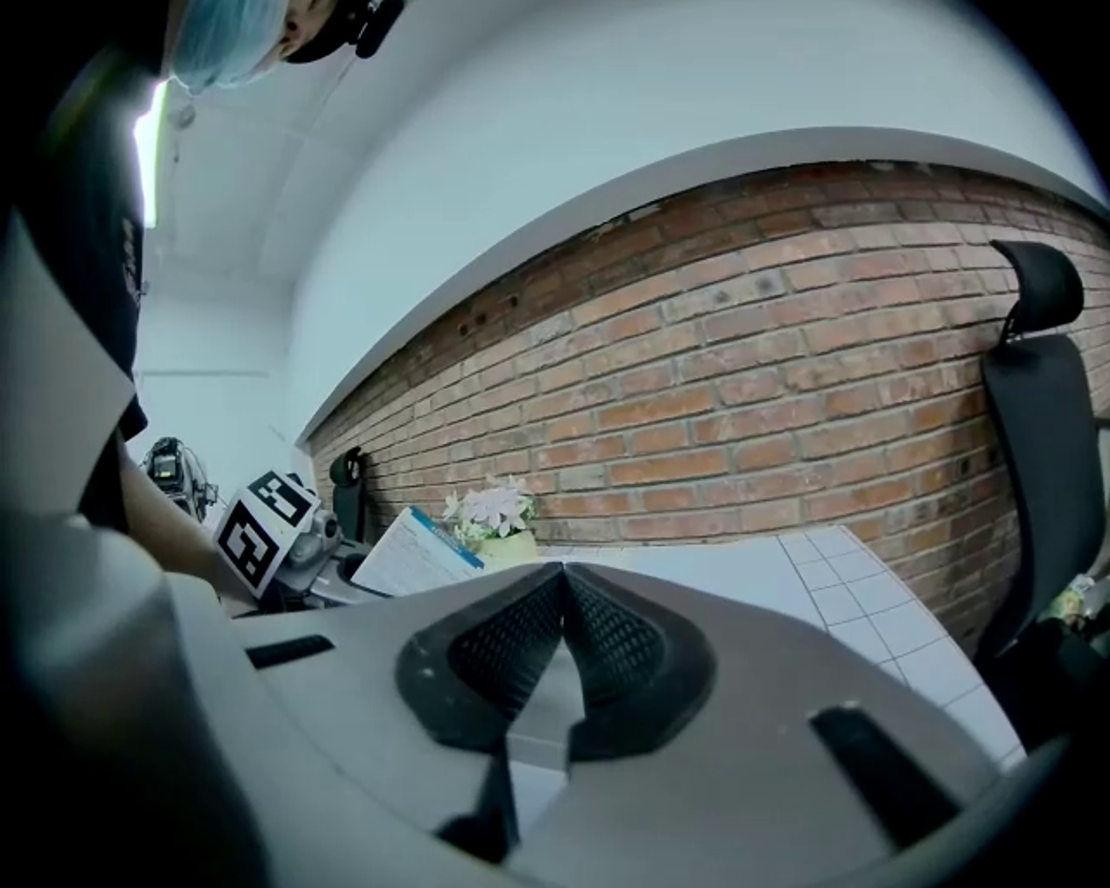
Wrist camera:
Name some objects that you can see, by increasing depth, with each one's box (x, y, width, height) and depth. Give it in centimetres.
white flower bouquet: [442, 475, 96, 75], 49.1 cm
black office chair: [330, 447, 36, 96], 100.7 cm

